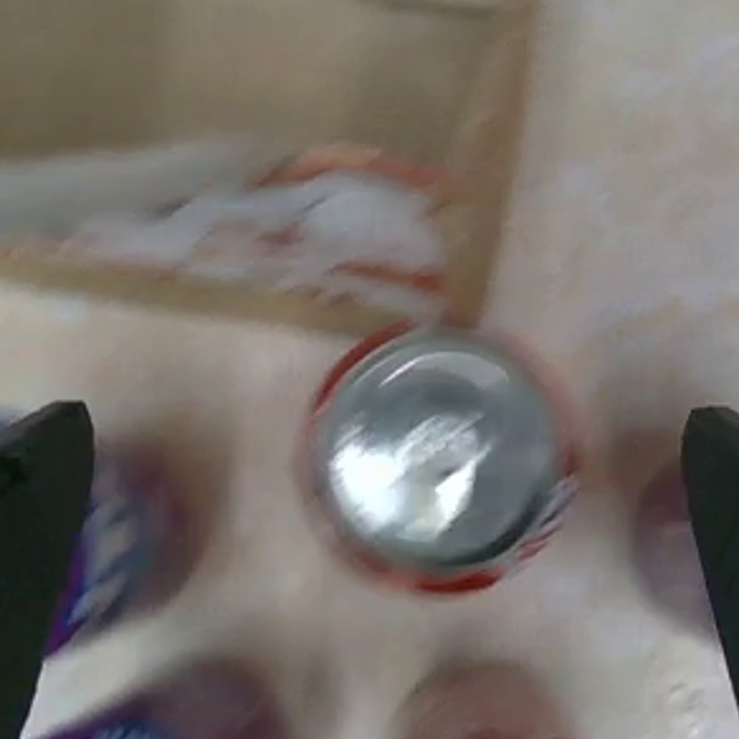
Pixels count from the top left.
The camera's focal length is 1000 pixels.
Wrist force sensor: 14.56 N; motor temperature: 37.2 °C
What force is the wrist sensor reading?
The wrist force sensor is reading 14.56 N.
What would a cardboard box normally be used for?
Storing or carrying things
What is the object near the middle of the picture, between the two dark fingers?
It is a round object with a shiny silver face and a red rim, like the end of a can.
Distance of the object located at (112,36) from the lens (inches)?
14.4 inches
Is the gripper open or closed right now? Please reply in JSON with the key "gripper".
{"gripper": "open"}
Could a parallel gripper set to 1 inch close around the object located at (436,454)? Yes or no?
No
Estimate the real-world distance between the object located at (112,36) and the object located at (436,454). (Unit: inches)
9.0 inches
